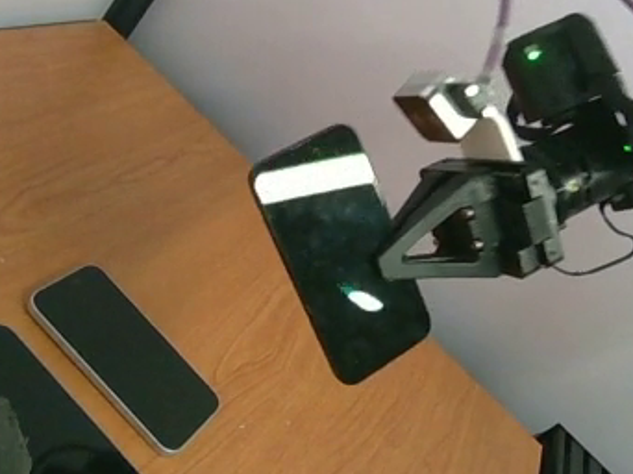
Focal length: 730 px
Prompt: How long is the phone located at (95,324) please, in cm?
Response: Maybe 14.5 centimeters.

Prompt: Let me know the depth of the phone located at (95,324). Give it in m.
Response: 0.509 meters.

